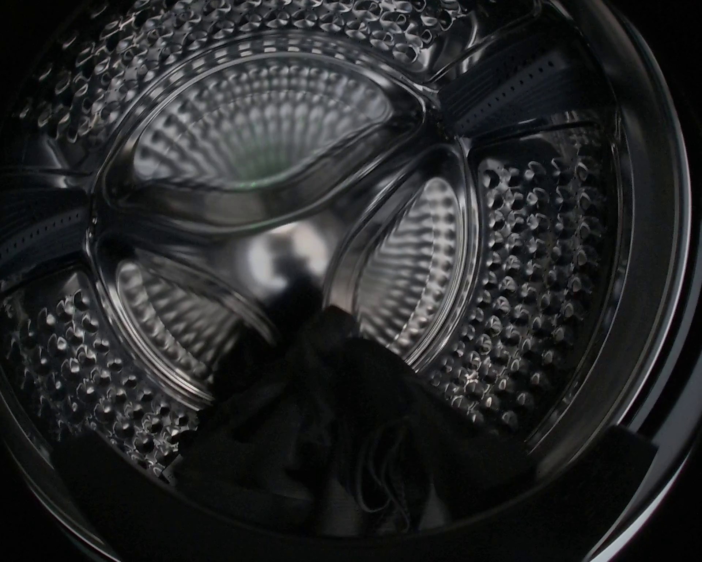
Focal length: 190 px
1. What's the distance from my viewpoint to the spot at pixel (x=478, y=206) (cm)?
21.9
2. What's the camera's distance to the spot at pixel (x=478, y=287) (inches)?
9.3
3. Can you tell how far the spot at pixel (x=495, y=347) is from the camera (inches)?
7.7
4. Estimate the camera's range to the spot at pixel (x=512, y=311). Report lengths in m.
0.186
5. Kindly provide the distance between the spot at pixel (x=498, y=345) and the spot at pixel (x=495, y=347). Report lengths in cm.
0.6
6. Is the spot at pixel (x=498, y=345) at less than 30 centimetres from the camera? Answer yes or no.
yes
